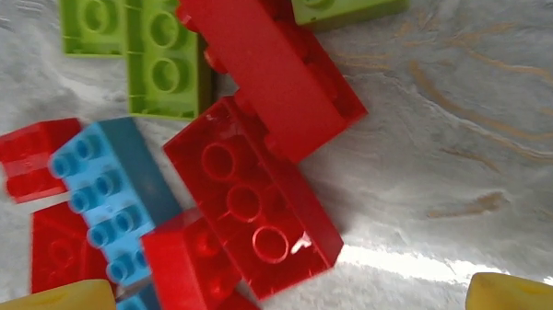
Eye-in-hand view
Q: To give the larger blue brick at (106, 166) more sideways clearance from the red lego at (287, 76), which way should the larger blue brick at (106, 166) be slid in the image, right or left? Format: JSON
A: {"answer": "left"}
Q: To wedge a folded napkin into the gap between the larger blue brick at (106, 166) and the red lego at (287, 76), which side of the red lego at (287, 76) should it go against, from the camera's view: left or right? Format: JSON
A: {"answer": "left"}
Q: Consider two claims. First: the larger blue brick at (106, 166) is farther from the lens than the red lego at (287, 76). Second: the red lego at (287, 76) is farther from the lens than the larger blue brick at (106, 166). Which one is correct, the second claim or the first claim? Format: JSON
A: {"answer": "the first claim"}
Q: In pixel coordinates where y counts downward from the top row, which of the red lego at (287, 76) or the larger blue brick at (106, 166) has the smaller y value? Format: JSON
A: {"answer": "the red lego"}
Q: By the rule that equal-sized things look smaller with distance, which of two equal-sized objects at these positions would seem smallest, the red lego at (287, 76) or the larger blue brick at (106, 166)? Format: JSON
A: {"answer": "the larger blue brick"}
